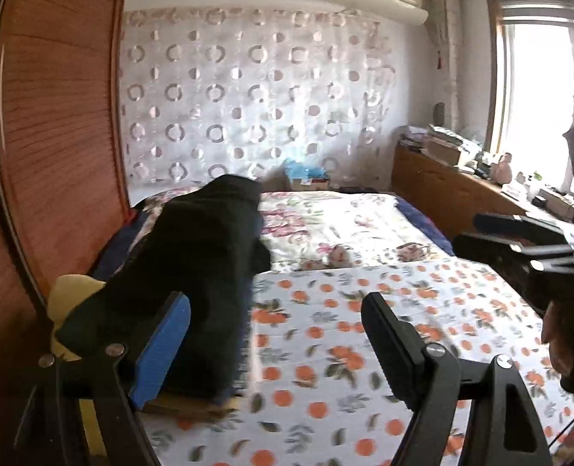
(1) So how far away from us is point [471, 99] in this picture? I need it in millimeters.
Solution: Somewhere near 1591 millimeters.
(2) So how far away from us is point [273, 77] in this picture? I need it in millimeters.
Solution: Somewhere near 1711 millimeters.
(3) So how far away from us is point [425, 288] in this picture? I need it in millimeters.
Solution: Somewhere near 404 millimeters.
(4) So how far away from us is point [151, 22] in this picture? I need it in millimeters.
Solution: Somewhere near 1306 millimeters.
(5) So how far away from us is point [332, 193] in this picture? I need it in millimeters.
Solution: Somewhere near 1475 millimeters.
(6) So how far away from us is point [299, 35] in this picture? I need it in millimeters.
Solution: Somewhere near 1585 millimeters.
